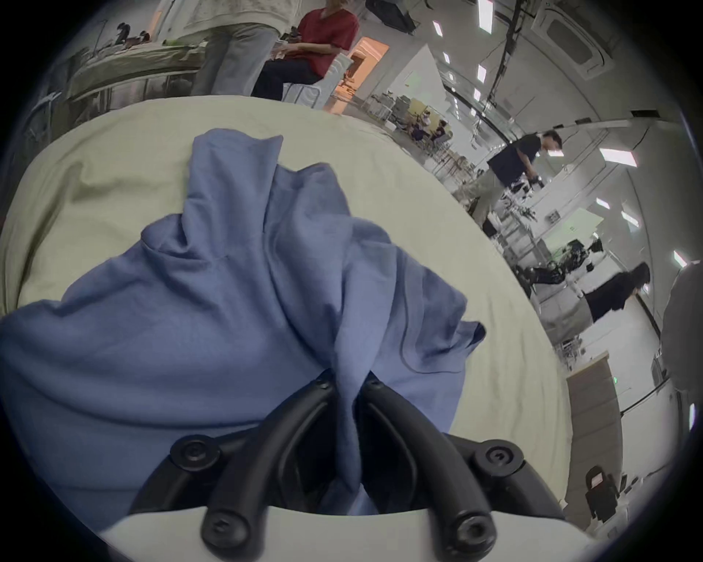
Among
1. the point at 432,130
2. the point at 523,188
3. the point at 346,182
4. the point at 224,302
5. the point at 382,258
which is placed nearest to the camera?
the point at 224,302

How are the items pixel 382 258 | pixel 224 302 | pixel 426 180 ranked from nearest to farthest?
pixel 224 302, pixel 382 258, pixel 426 180

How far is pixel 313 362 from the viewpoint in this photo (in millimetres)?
119

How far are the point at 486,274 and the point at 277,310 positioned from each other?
502 millimetres

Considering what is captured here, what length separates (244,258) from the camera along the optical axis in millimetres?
125

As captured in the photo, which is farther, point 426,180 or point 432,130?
point 432,130

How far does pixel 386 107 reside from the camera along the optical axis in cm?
442.3

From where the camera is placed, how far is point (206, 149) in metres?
0.14

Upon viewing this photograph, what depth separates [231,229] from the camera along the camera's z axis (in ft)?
0.42

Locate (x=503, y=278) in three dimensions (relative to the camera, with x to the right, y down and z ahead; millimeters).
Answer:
(500, -11, 567)

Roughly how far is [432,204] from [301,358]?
49.4cm

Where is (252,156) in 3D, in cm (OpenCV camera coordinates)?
(-9.5, -12.1, 16.1)

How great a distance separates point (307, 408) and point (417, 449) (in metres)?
0.04

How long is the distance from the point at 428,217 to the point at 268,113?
385mm

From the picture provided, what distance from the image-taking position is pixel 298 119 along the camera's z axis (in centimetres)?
33.9

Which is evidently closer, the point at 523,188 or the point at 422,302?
the point at 422,302

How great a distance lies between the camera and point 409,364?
152 millimetres

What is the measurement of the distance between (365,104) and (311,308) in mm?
6909

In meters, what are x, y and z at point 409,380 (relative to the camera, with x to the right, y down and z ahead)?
(0.044, 0.076, 0.145)

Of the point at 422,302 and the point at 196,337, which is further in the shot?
the point at 422,302

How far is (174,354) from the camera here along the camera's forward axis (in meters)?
0.08

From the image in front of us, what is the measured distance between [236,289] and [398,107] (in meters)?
6.96

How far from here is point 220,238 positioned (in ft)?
0.41
